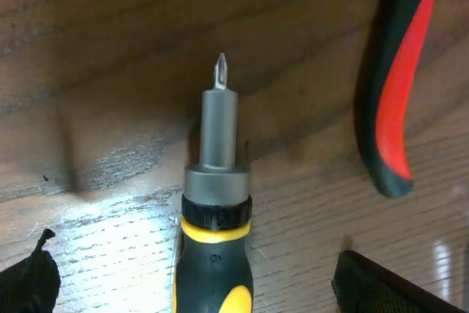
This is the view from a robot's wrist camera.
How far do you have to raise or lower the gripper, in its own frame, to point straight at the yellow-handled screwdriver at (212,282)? Down by 0.8 centimetres
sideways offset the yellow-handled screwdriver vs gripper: Right by 0.6 centimetres
